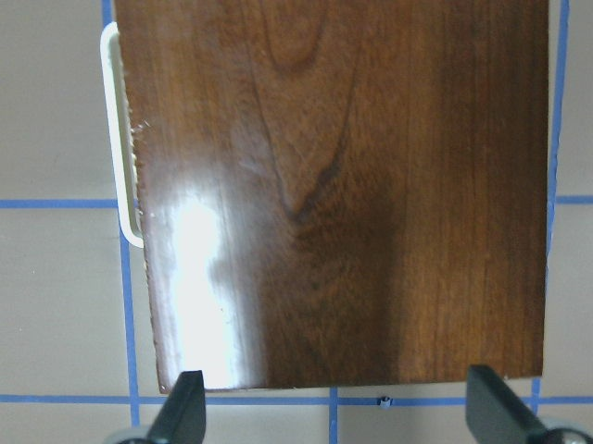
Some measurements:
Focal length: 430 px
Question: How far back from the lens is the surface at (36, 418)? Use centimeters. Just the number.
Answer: 52.7

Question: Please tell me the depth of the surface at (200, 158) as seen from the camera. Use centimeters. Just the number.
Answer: 26.8

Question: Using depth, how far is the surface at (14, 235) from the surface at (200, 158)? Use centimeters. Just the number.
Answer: 35.5

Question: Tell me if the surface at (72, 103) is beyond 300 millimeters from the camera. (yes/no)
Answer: Yes

